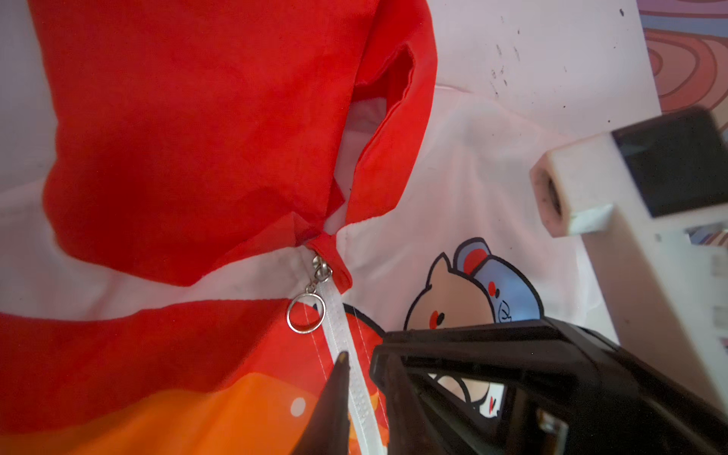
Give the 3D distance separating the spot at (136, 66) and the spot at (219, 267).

9.3 cm

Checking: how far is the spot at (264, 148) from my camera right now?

13.5 cm

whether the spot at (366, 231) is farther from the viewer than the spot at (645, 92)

no

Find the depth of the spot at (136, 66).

11.4 cm

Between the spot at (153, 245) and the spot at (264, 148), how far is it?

6.7 cm

